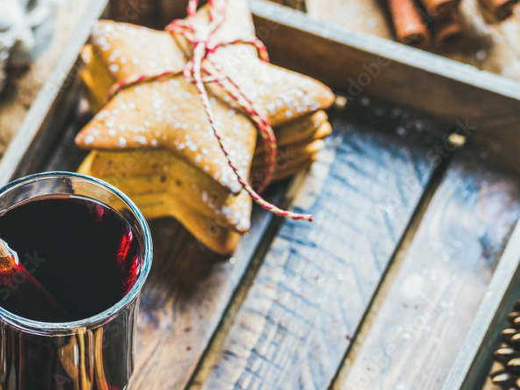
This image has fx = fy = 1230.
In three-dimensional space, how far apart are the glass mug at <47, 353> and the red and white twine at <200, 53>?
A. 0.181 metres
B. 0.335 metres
A
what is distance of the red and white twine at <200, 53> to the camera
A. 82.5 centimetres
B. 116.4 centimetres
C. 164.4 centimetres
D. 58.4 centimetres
D
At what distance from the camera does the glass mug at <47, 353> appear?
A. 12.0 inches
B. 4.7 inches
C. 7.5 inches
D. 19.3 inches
D
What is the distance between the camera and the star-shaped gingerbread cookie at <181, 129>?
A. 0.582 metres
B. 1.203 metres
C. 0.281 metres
A
